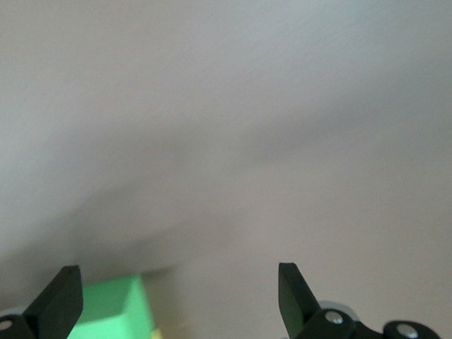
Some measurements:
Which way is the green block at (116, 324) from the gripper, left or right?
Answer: left
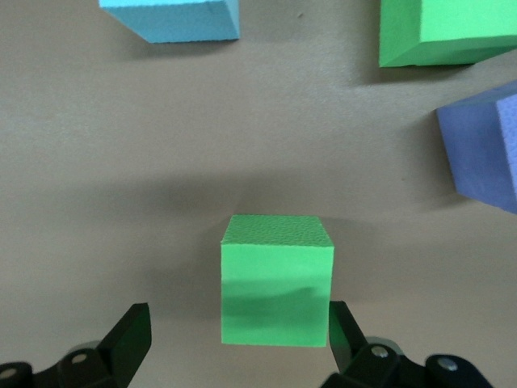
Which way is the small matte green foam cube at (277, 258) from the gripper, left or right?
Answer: right
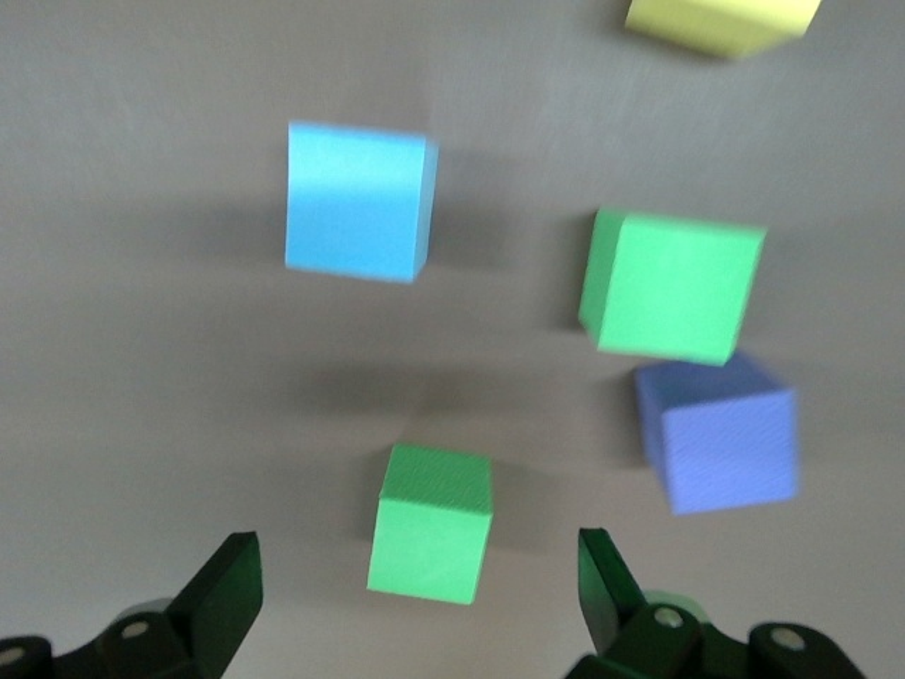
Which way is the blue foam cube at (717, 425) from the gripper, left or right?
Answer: right
